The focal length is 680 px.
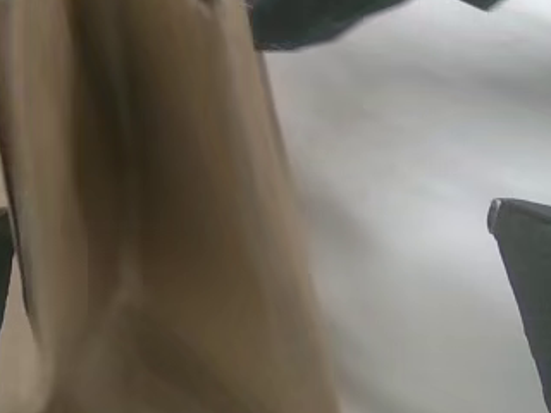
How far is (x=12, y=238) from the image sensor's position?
89 millimetres

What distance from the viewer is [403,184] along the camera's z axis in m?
0.245

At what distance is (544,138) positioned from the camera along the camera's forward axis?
0.912 feet

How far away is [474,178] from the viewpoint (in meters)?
0.254

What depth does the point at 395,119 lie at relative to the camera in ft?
0.880

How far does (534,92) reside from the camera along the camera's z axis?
299 millimetres

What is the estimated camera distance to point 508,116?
0.283 meters

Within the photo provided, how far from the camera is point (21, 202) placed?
0.088 meters
